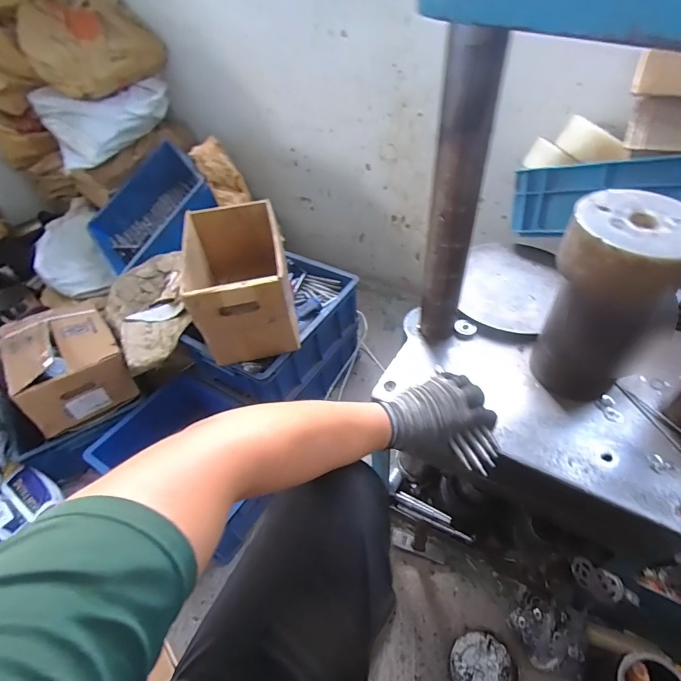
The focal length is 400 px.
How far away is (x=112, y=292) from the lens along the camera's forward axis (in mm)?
1136

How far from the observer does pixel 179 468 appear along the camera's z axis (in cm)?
31.0

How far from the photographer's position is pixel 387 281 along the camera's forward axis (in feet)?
4.72

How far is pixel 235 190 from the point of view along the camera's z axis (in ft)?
4.14

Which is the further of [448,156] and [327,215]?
[327,215]

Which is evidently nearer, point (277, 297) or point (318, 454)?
point (318, 454)

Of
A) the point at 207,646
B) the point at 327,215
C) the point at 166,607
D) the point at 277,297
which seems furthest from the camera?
the point at 327,215

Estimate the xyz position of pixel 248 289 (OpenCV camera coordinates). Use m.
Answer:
(-0.167, -0.088, 0.765)

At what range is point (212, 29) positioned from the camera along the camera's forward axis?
1218 millimetres

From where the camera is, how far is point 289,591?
422 mm

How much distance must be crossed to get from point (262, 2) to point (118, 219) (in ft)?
2.44

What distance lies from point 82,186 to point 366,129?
100.6 centimetres

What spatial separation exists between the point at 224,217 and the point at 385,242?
58.0 centimetres

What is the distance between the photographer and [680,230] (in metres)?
0.43

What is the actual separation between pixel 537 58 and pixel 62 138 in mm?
1280

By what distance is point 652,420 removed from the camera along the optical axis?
53.2 centimetres

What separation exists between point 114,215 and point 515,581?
1.53m

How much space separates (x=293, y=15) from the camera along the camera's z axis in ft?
3.60

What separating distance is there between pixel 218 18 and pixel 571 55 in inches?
36.29

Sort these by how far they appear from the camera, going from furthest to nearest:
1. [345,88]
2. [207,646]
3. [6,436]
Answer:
1. [345,88]
2. [6,436]
3. [207,646]

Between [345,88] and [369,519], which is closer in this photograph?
[369,519]

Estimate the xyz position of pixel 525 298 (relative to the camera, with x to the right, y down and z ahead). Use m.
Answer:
(0.341, -0.074, 0.710)

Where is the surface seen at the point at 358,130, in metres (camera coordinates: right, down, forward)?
(0.057, -0.575, 1.163)
